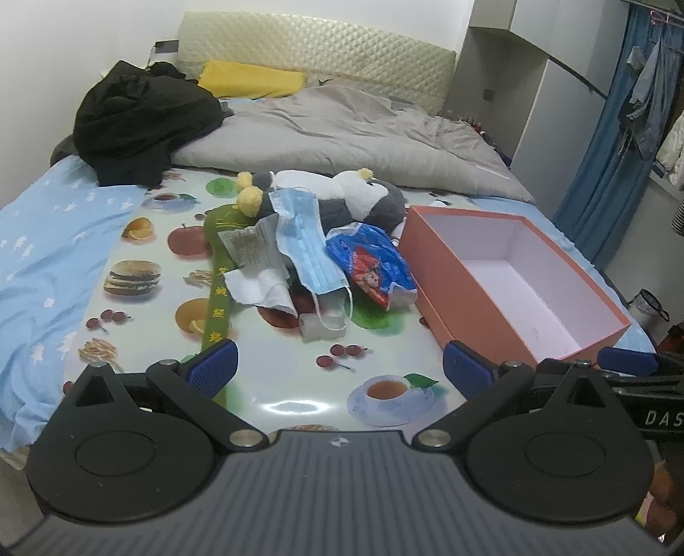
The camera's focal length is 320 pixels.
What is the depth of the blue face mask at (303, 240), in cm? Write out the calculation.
Physical size ≈ 17.1 cm
Edges: (284, 188), (323, 294)
Apparent size = √((323 − 284)² + (294 − 188)²) = 113 px
Depth = focal length × physical size / apparent size = 320 × 17.1 / 113 = 48.4 cm
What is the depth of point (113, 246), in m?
0.465
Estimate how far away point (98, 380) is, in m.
0.070
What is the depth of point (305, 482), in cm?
4.8
